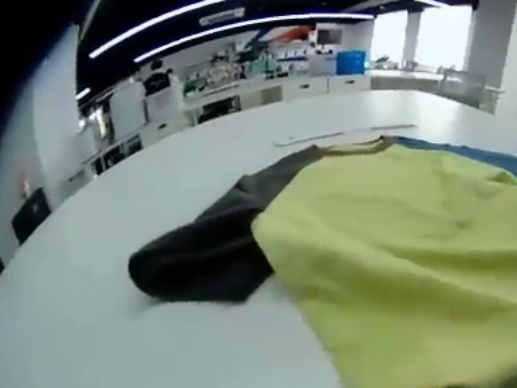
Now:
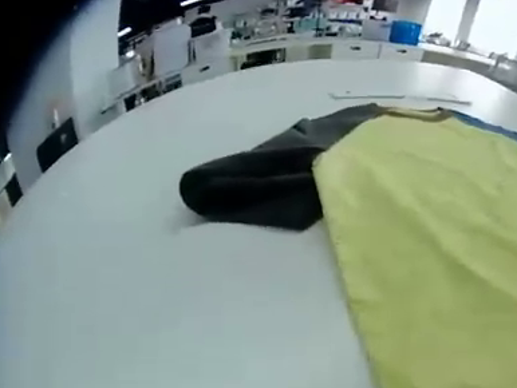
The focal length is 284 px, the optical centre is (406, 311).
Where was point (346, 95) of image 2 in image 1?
[289, 141]
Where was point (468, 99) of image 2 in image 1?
[412, 122]
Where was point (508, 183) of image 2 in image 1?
[456, 204]
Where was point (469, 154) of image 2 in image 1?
[413, 181]
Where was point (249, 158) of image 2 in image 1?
[191, 231]
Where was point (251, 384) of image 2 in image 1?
out of view
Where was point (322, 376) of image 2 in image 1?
out of view
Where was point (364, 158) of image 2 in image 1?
[303, 209]
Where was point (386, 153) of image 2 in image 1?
[326, 198]
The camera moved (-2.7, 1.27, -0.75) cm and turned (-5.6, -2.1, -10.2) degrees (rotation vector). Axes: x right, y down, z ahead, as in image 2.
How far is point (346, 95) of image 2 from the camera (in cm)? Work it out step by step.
In image 1: (289, 141)
Lens distortion: too large to triangulate
Depth by eye ~ 37.9 cm
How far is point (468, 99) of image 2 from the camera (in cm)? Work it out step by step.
In image 1: (412, 122)
Lens distortion: too large to triangulate
Depth by eye ~ 50.4 cm
